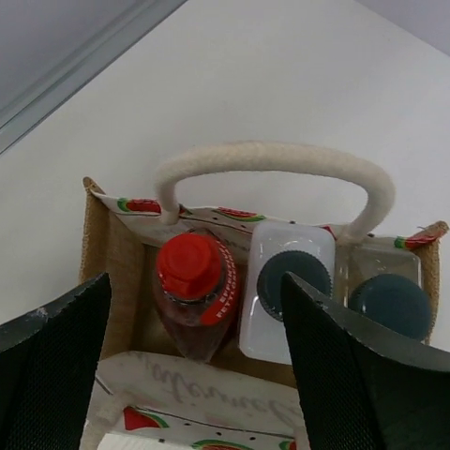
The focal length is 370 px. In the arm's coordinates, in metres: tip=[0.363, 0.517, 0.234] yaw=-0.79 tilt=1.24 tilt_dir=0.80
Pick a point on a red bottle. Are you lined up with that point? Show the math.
Red bottle: at (196, 285)
Going straight down, the gripper lands at: (195, 283)
Offset right in the image ≈ 0.000 m
Offset up in the image ≈ 0.000 m
Image right, in the arm's axes = (cos(yaw), sin(yaw)) = (cos(-0.79), sin(-0.79)) = (0.704, -0.710)
Image up, in the arm's axes = (-sin(yaw), cos(yaw)) = (0.710, 0.704)
Move = offset right · image right + offset up · image up = 0.000 · (0.704, -0.710) + 0.000 · (0.710, 0.704) = (0.000, 0.000) m
New position = tip + move = (0.363, 0.517) + (0.000, 0.000) = (0.363, 0.517) m
Distance to move = √(0.000² + 0.000²) = 0.000 m
Lined up (within 0.02 m)? 0.000 < 0.02, so yes
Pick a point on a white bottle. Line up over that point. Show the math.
White bottle: at (293, 247)
Going straight down, the gripper lands at: (195, 283)
Offset right in the image ≈ 0.051 m
Offset up in the image ≈ 0.027 m
Image right, in the arm's axes = (cos(yaw), sin(yaw)) = (cos(-0.79), sin(-0.79)) = (0.704, -0.710)
Image up, in the arm's axes = (-sin(yaw), cos(yaw)) = (0.710, 0.704)
Move = offset right · image right + offset up · image up = 0.051 · (0.704, -0.710) + 0.027 · (0.710, 0.704) = (0.055, -0.017) m
New position = tip + move = (0.363, 0.517) + (0.055, -0.017) = (0.418, 0.500) m
Distance to move = √(0.055² + (-0.017)²) = 0.058 m
Lined up before moving (within 0.02 m)? 0.058 ≥ 0.02, so no
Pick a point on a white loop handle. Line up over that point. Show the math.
White loop handle: at (235, 157)
Going straight down, the gripper lands at: (195, 283)
Offset right in the image ≈ 0.015 m
Offset up in the image ≈ 0.027 m
Image right, in the arm's axes = (cos(yaw), sin(yaw)) = (cos(-0.79), sin(-0.79)) = (0.704, -0.710)
Image up, in the arm's axes = (-sin(yaw), cos(yaw)) = (0.710, 0.704)
Move = offset right · image right + offset up · image up = 0.015 · (0.704, -0.710) + 0.027 · (0.710, 0.704) = (0.030, 0.008) m
New position = tip + move = (0.363, 0.517) + (0.030, 0.008) = (0.393, 0.525) m
Distance to move = √(0.030² + 0.008²) = 0.031 m
Lined up before moving (within 0.02 m)? 0.031 ≥ 0.02, so no
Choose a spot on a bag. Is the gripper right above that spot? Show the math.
Bag: at (237, 402)
Going straight down, the gripper lands at: (195, 283)
Offset right in the image ≈ 0.022 m
Offset up in the image ≈ -0.056 m
Image right, in the arm's axes = (cos(yaw), sin(yaw)) = (cos(-0.79), sin(-0.79)) = (0.704, -0.710)
Image up, in the arm's axes = (-sin(yaw), cos(yaw)) = (0.710, 0.704)
Move = offset right · image right + offset up · image up = 0.022 · (0.704, -0.710) + (-0.056) · (0.710, 0.704) = (-0.024, -0.055) m
New position = tip + move = (0.363, 0.517) + (-0.024, -0.055) = (0.339, 0.462) m
Distance to move = √((-0.024)² + (-0.055)²) = 0.060 m
Lined up (within 0.02 m)? 0.060 ≥ 0.02, so no
